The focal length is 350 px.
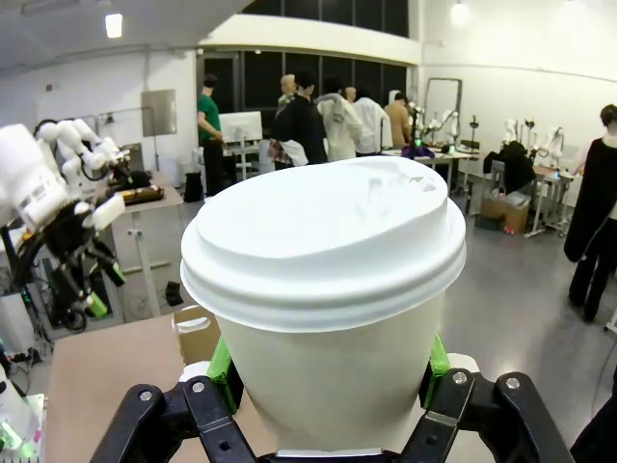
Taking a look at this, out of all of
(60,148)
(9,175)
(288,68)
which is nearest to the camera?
(9,175)

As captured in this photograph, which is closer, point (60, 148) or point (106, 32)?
point (60, 148)

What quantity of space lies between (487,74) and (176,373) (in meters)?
6.543

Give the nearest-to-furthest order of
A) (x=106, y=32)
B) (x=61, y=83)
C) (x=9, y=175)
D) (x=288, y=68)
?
(x=9, y=175) < (x=106, y=32) < (x=61, y=83) < (x=288, y=68)

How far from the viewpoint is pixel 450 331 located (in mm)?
2292

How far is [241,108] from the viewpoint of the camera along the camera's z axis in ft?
20.830

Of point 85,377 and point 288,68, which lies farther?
point 288,68

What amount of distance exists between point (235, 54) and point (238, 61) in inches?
5.85

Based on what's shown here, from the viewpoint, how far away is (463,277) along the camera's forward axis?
3006mm

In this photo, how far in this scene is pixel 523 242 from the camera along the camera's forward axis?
12.214ft

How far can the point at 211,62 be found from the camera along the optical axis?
5762mm

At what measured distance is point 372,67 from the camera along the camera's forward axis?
24.496 ft

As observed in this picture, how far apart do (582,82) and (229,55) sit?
6.047m

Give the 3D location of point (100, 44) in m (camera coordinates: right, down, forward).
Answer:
(-3.246, -3.044, 4.148)

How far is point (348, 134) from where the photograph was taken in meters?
3.319

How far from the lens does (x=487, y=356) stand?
2.007 m

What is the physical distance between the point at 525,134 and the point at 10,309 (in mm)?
6561

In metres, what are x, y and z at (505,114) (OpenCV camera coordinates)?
(3.330, -2.134, 5.011)

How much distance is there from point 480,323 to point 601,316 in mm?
1236

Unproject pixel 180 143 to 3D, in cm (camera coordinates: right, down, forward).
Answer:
(-238.4, -180.3, 603.9)

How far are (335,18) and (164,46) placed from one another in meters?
3.558

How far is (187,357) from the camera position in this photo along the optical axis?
0.636m

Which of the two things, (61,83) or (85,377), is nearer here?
(85,377)
